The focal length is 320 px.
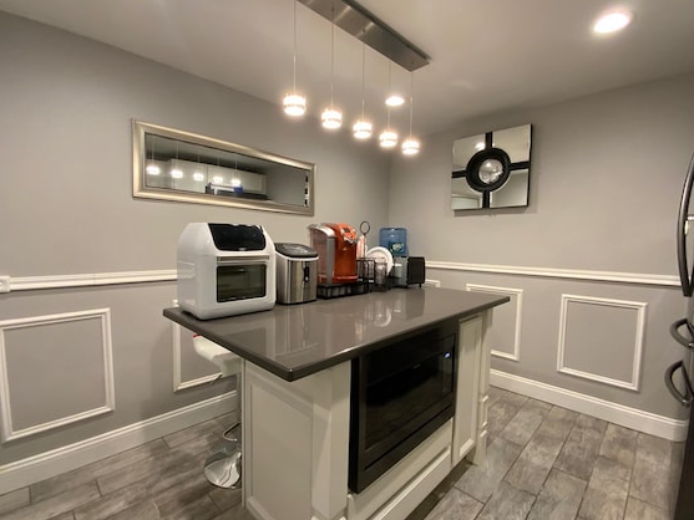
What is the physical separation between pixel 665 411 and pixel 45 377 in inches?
149

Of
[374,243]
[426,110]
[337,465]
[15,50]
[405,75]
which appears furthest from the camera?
[374,243]

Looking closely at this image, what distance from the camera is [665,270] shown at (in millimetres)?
2197

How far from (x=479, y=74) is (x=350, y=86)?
2.84 ft

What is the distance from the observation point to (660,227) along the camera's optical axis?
7.26ft

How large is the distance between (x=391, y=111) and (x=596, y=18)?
1432 millimetres

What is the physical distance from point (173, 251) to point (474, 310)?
1850 millimetres

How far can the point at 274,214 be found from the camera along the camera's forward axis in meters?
2.60

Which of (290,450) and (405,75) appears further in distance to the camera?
(405,75)

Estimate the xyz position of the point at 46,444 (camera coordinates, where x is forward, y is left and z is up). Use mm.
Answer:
(1611, 1615, -992)

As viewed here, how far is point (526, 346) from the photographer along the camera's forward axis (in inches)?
108

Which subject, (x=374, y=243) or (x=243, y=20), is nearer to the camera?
(x=243, y=20)

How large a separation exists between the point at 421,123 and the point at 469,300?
6.67 ft

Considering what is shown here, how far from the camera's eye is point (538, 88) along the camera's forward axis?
7.72 ft

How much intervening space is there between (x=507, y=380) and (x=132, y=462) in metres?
2.86

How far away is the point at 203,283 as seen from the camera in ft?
3.83

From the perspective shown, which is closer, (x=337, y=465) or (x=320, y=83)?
(x=337, y=465)

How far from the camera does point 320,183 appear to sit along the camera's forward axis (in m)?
2.95

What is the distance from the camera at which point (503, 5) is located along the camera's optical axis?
4.98 ft

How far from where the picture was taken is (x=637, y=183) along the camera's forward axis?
2.28 metres

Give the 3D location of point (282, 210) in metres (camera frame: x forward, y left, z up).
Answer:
(2.64, 0.55, 0.41)

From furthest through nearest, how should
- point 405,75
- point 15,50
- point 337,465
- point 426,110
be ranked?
point 426,110 → point 405,75 → point 15,50 → point 337,465

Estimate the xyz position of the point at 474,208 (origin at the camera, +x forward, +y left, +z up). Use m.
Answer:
(3.00, -1.16, 0.48)
